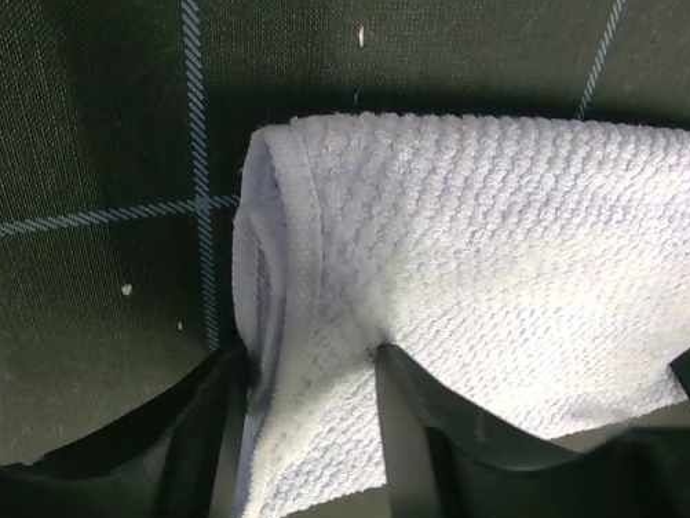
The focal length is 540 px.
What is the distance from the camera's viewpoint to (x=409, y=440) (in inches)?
3.55

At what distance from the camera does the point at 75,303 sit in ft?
0.401

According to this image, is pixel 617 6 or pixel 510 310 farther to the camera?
pixel 510 310

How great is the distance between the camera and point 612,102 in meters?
0.156

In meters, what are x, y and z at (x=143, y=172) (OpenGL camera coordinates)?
(-0.042, 0.018, -0.113)

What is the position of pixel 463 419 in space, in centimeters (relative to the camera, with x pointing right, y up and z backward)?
(1.9, -2.6, -8.7)

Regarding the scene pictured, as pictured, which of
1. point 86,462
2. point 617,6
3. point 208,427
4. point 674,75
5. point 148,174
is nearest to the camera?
point 86,462

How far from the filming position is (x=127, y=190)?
4.46 inches

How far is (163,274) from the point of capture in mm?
128

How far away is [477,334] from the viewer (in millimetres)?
167

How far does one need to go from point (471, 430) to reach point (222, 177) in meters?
0.075

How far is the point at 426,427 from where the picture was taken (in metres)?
0.083

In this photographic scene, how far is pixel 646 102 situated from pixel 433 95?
7.3 centimetres

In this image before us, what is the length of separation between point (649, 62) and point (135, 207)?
0.460 feet

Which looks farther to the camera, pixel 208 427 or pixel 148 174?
pixel 148 174

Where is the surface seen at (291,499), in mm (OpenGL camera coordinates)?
(-16, -74, -162)

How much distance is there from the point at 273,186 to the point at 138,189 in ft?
0.095

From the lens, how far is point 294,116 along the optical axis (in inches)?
4.72

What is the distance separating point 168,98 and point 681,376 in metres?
0.246

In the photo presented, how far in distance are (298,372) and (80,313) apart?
5.4cm

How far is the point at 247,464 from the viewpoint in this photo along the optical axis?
143 millimetres

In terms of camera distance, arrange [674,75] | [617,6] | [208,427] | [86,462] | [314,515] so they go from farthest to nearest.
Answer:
[314,515] → [674,75] → [617,6] → [208,427] → [86,462]

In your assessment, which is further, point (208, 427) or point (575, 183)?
point (575, 183)
